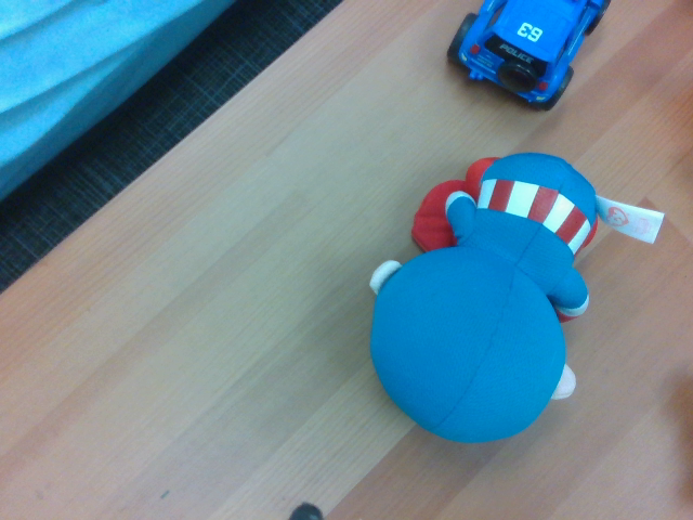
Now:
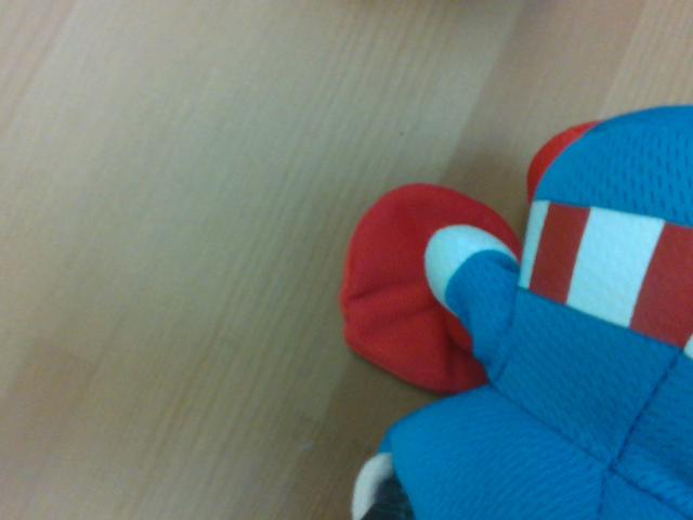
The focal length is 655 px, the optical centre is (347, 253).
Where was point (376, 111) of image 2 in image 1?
[458, 149]
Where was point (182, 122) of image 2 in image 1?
[379, 127]
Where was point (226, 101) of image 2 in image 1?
[399, 125]
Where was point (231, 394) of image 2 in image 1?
[358, 238]
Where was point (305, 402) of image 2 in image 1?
[385, 253]
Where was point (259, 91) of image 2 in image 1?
[413, 125]
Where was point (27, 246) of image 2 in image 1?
[304, 153]
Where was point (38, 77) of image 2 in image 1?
[332, 92]
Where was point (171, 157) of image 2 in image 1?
[369, 139]
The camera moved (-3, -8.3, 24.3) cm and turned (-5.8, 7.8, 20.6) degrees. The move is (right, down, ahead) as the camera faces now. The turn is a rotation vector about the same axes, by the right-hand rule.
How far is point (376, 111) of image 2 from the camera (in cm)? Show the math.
Same point in image 1: (458, 149)
Lens distortion: small
Without the rotation = (458, 149) rotated by (5.8, -7.8, -20.6) degrees = (315, 65)
Shift in x = 315 − 376 = -61 px
Pixels from centre = 315 − 347 = -32 px
Depth = (focal length × move right − pixels from centre × move ahead) / shift = (655 × (-3) − (-32) × 24.3) / (-61) = (-1965 − (-777.6)) / (-61) = -1187.4 / (-61) = 19.5 cm
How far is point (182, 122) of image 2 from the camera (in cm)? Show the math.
Same point in image 1: (379, 127)
Lens distortion: small
Without the rotation = (379, 127) rotated by (5.8, -7.8, -20.6) degrees = (231, 70)
Shift in y = 70 − 122 = -52 px
Pixels from centre = 70 − 253 = -183 px
Depth = (focal length × move down − pixels from centre × move ahead) / shift = (655 × (-8.3) − (-183) × 24.3) / (-52) = (-5436.5 − (-4446.9)) / (-52) = -989.6 / (-52) = 19.0 cm
